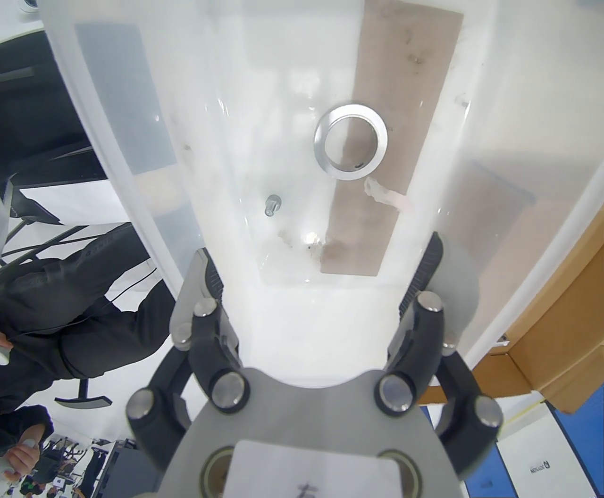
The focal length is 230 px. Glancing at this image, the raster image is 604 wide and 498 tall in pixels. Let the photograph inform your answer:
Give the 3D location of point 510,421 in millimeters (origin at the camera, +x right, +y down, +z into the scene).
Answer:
(2822, 2646, 2977)

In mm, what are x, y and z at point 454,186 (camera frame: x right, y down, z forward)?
(120, -42, 189)

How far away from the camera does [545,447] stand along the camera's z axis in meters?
2.46

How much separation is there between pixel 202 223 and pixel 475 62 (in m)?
0.23

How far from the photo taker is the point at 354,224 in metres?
0.21

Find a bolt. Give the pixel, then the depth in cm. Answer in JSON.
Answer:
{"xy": [272, 204], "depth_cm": 18.9}

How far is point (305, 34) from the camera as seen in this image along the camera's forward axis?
0.415 ft

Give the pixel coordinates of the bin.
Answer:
(108,123)

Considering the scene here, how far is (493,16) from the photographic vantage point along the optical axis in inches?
4.82

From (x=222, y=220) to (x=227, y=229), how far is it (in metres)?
0.01

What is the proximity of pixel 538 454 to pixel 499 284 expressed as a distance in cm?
455.9

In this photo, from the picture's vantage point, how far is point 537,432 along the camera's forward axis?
8.536 ft

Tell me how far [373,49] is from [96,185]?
0.71m

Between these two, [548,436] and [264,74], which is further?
[548,436]

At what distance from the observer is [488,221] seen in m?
0.16

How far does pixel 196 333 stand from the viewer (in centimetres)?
7.7

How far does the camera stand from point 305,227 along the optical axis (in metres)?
0.21

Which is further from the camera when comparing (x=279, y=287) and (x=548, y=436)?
(x=548, y=436)

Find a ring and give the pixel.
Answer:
[320, 142]

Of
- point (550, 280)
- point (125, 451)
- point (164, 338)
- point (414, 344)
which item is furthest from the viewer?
point (125, 451)
